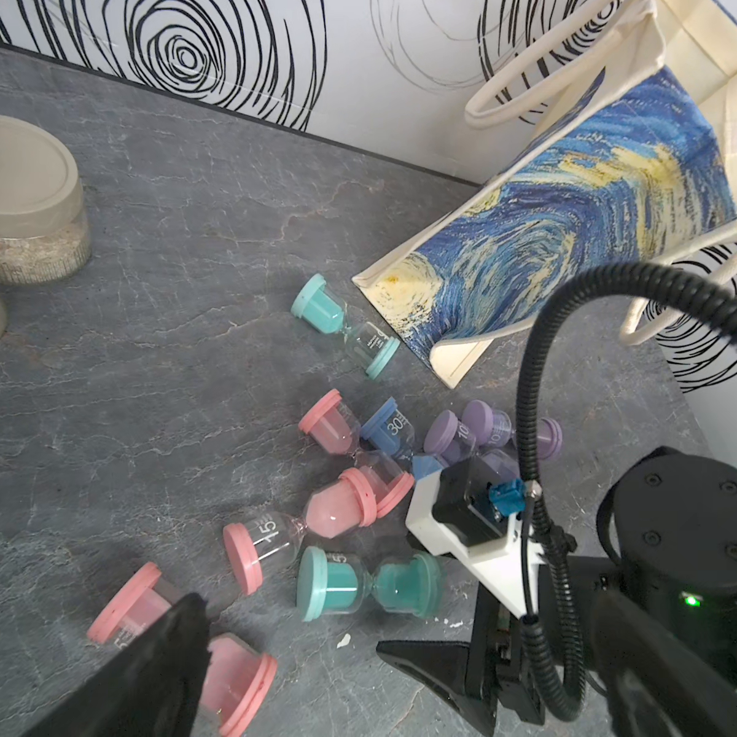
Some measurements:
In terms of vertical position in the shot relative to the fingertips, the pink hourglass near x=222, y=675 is further down.
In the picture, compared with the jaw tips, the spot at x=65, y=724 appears lower.
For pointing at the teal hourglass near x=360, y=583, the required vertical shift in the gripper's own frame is down.
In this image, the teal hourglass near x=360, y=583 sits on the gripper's left.
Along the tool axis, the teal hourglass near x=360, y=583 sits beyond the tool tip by 137 millimetres.
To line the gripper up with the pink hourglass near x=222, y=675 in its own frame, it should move 103 millimetres left and 168 millimetres down.
